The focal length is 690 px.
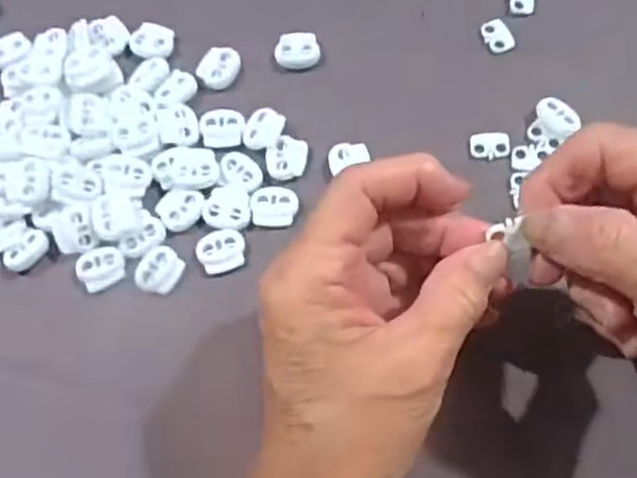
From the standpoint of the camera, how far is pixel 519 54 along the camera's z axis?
72.6 centimetres

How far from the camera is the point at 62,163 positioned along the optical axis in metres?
0.338

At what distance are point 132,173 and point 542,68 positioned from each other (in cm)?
52.3

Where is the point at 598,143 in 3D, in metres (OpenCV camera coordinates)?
(0.092, -0.031, 0.223)

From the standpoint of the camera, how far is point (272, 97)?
77.0 centimetres

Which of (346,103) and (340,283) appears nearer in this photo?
(340,283)

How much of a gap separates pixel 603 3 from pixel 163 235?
0.535 m

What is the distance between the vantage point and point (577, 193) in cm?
23.4

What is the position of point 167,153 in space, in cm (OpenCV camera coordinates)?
(-7.2, -4.0, 33.9)

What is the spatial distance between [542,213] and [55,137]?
0.235 meters

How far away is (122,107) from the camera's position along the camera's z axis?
344 mm

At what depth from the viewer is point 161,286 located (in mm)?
316

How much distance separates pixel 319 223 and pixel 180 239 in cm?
12.3

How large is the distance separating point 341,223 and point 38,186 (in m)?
0.173

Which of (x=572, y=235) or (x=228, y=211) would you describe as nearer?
(x=572, y=235)

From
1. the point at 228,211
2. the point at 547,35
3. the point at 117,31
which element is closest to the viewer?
the point at 228,211

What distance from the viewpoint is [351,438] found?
20.9 cm

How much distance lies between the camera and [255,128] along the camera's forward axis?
1.111ft

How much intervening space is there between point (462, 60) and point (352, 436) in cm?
62.3

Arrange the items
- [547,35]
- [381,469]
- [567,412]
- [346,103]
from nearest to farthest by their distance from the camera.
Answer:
[381,469], [567,412], [547,35], [346,103]

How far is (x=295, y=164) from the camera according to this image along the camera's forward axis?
1.089 ft

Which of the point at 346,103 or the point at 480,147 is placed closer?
the point at 480,147

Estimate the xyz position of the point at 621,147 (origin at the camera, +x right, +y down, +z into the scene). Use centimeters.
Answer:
(9.8, -2.9, 22.0)
